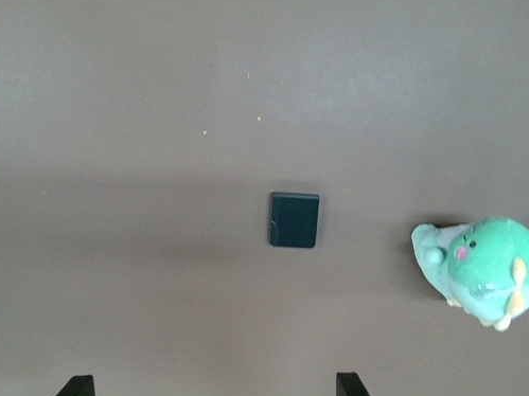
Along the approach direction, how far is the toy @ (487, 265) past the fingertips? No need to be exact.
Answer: 0.29 metres
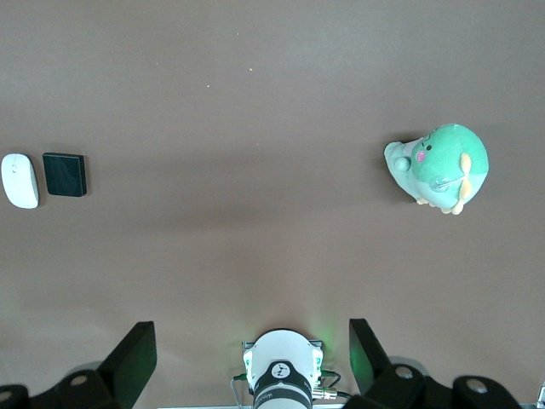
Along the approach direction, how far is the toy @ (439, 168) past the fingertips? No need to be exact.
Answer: 0.31 metres
